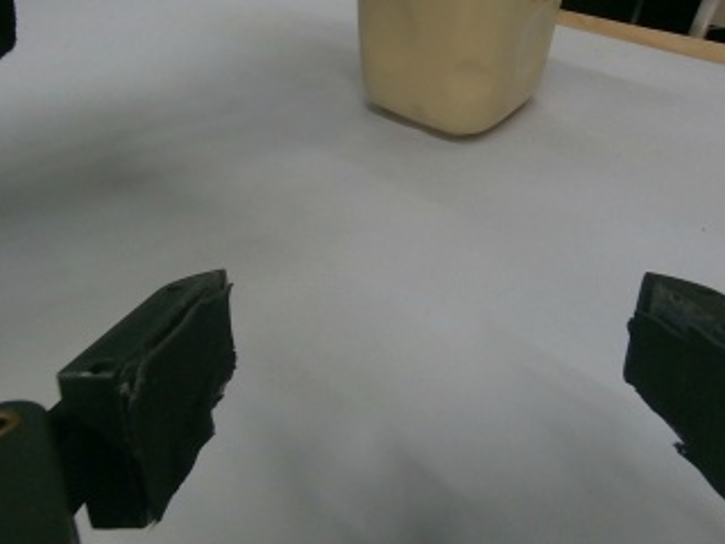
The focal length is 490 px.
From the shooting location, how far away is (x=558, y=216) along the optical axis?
21.1 centimetres

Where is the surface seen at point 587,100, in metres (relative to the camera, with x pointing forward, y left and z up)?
(0.282, -0.132, 0.100)

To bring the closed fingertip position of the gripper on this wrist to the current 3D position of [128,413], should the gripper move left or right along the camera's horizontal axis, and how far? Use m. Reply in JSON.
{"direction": "left", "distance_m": 0.043}

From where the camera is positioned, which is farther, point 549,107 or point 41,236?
point 549,107

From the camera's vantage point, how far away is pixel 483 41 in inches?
8.41

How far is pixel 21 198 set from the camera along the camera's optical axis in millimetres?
235

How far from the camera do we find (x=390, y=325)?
0.174 metres

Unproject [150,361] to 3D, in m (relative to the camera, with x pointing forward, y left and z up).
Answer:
(0.067, 0.029, -0.012)

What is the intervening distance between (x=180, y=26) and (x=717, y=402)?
1.406ft

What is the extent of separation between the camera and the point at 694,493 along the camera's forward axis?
12.9cm

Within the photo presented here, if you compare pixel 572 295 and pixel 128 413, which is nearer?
pixel 128 413

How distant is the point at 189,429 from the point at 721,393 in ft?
0.264

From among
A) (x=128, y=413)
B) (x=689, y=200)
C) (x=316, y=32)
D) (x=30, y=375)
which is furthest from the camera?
(x=316, y=32)

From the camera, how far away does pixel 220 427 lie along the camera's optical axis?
0.491 feet

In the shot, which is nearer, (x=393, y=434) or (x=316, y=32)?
(x=393, y=434)

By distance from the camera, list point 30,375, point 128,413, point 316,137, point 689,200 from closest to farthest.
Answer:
1. point 128,413
2. point 30,375
3. point 689,200
4. point 316,137

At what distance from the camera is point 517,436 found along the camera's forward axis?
143 millimetres

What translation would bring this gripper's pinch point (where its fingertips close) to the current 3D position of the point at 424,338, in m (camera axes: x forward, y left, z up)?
(0.057, -0.009, -0.017)

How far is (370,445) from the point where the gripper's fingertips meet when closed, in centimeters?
5.5

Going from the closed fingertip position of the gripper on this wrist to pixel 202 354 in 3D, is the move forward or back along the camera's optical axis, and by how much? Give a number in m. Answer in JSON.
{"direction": "back", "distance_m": 0.030}

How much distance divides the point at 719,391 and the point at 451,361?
96mm

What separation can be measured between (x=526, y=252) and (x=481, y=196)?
0.040 meters

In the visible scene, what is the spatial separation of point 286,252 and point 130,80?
205mm

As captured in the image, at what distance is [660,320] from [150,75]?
338 mm

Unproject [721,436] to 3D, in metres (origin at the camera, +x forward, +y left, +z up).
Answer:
(0.070, -0.053, -0.024)

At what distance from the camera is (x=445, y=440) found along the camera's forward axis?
143 millimetres

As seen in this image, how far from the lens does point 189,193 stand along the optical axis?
0.233 m
